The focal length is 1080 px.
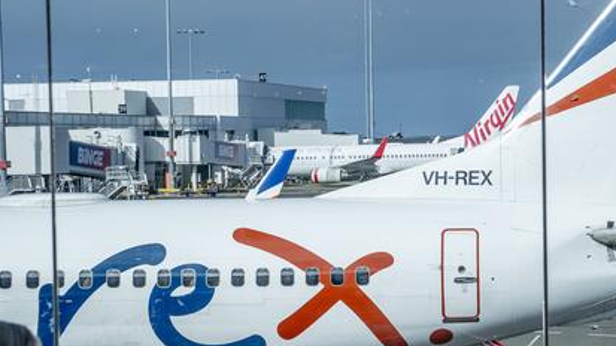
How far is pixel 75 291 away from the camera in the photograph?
612 inches

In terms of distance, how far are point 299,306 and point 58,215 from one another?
4.08 m

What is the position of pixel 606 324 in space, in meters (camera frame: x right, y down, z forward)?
(7.35, 3.73, 26.41)

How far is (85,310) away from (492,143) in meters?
6.51

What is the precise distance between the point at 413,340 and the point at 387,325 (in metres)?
0.44

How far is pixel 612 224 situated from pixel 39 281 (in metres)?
8.24

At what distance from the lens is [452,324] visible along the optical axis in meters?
15.1

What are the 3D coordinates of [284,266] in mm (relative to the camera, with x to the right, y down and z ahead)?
(-340, 1331, 15383)

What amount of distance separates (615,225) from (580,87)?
79.2 inches

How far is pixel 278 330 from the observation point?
50.4 feet

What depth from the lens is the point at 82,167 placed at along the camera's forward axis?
155 ft

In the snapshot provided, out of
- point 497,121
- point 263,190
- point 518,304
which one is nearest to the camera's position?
point 518,304

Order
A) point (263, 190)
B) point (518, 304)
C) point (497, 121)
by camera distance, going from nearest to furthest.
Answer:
1. point (518, 304)
2. point (263, 190)
3. point (497, 121)

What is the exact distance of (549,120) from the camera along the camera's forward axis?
15.4 metres

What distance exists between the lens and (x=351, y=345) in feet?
50.1

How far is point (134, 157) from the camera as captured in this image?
201ft

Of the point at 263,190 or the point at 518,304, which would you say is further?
the point at 263,190

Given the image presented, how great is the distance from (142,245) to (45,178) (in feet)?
106

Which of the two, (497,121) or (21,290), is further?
(497,121)

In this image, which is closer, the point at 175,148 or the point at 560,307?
the point at 560,307

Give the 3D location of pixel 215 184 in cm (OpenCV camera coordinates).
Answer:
(-670, 81, 7813)

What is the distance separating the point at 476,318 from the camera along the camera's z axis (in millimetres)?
15098

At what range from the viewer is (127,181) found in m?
47.4
